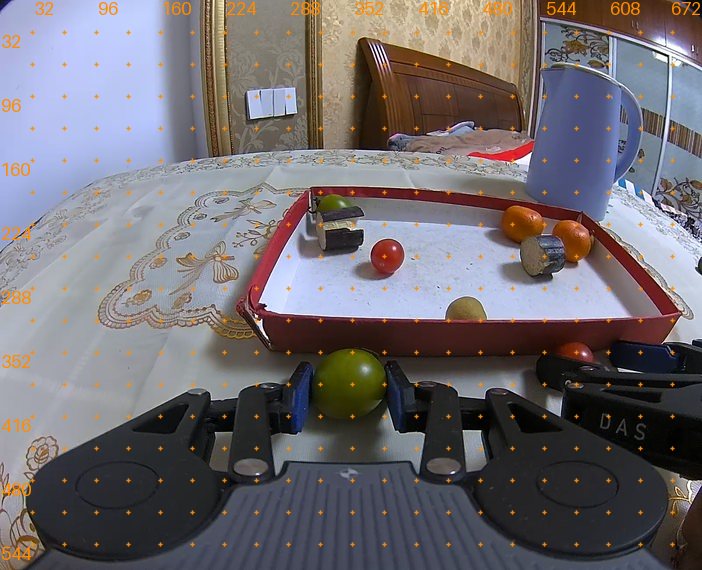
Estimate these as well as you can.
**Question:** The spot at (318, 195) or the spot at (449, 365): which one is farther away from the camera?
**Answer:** That's the spot at (318, 195).

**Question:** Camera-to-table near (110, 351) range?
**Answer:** I'd say 17.8 cm.

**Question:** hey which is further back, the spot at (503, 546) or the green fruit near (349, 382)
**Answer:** The green fruit near (349, 382) is the more distant one.

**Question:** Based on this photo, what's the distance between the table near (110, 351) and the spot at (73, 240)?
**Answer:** They're about 27.3 cm apart.

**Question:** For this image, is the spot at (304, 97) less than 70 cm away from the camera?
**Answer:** No

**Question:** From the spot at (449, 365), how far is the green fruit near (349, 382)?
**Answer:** Around 7.3 cm, point to point.

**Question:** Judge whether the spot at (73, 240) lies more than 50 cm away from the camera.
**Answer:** No

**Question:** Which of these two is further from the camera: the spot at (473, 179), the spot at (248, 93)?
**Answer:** Looks like the spot at (248, 93).

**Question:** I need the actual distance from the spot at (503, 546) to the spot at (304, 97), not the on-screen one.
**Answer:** About 114.5 cm apart.

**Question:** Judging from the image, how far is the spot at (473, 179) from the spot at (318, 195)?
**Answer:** Best guess: 30.2 cm.

